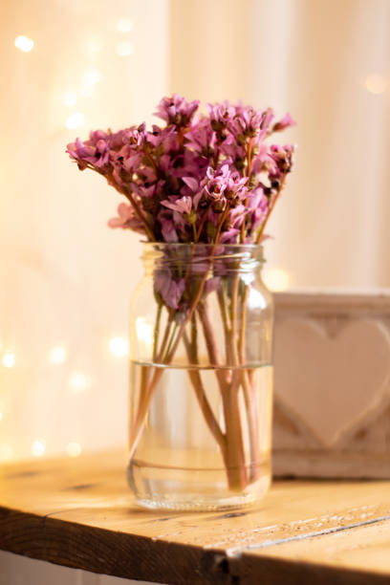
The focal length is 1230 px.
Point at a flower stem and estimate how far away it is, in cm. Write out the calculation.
Position in the image: (270, 209)
Edges: (255, 243), (286, 173)
Size in the image = √((286 - 255)² + (243 - 173)²) = 77 px
True size ≈ 4.0 cm
Distance from the camera = focal length × true size / size in the image = 1230 × 4.0 / 77 = 63.9 cm
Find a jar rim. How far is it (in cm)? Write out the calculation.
Position in the image: (203, 250)
Edges: (143, 249), (263, 252)
Size in the image = √((263 - 143)² + (252 - 249)²) = 120 px
True size ≈ 6.1 cm
Distance from the camera = focal length × true size / size in the image = 1230 × 6.1 / 120 = 62.5 cm
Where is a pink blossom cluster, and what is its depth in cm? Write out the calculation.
Position in the image: (193, 172)
Edges: (78, 166), (289, 170)
Size in the image = √((289 - 78)² + (170 - 166)²) = 211 px
True size ≈ 10.6 cm
Distance from the camera = focal length × true size / size in the image = 1230 × 10.6 / 211 = 61.8 cm
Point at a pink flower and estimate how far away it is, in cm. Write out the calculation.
Position in the image: (176, 110)
Edges: (155, 112), (197, 108)
Size in the image = √((197 - 155)² + (112 - 108)²) = 42 px
True size ≈ 2.1 cm
Distance from the camera = focal length × true size / size in the image = 1230 × 2.1 / 42 = 61.5 cm
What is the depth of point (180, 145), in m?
0.628
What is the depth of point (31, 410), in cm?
76.1
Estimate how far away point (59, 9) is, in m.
0.763
